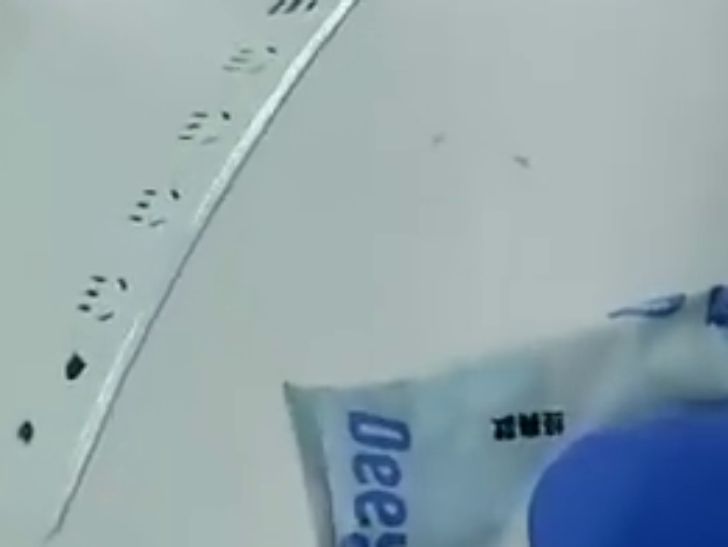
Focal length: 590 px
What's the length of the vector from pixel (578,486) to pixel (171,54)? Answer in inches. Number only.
11.2
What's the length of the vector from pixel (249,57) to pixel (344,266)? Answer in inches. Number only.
5.3
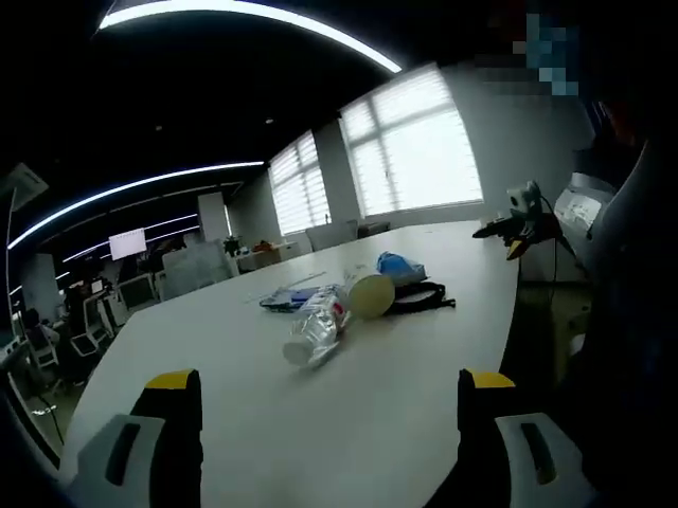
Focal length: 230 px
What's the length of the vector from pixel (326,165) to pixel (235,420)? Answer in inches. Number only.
150.1
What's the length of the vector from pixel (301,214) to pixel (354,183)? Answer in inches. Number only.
66.1
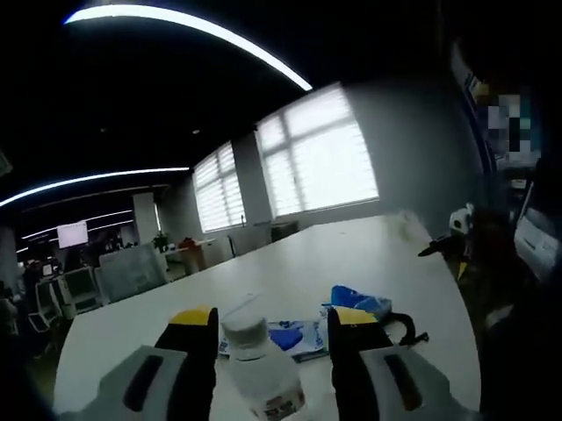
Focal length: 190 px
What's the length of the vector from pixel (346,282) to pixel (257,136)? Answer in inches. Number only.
127.3
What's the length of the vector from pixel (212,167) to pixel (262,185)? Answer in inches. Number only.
70.3
